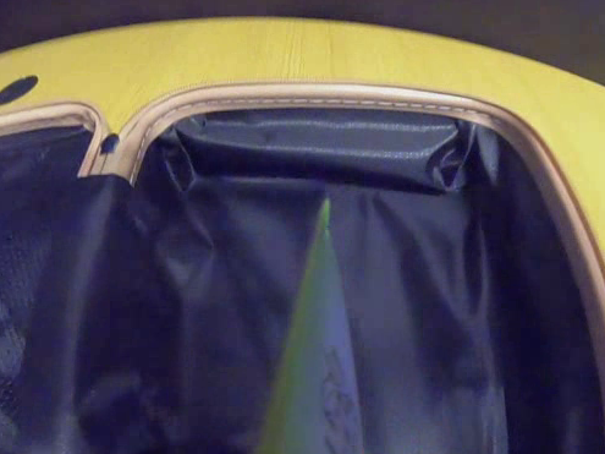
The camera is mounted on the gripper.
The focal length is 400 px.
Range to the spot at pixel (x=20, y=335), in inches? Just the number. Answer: 5.4
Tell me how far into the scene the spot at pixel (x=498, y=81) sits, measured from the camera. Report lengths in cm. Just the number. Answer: 36.6
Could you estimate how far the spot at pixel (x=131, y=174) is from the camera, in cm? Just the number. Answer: 17.7
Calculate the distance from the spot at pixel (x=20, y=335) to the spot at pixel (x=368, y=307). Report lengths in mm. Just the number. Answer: 177
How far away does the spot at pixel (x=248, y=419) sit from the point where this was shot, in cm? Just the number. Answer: 16.6
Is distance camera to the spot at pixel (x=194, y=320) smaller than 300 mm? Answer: Yes
